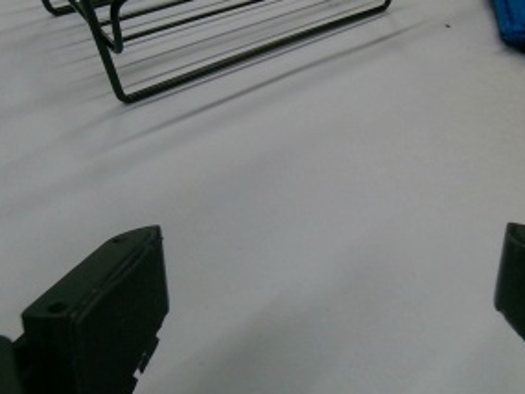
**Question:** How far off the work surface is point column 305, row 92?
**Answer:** Approx. 0 millimetres.

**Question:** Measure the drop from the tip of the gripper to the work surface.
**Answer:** Approx. 39 millimetres.

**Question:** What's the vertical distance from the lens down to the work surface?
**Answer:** Approx. 133 millimetres.

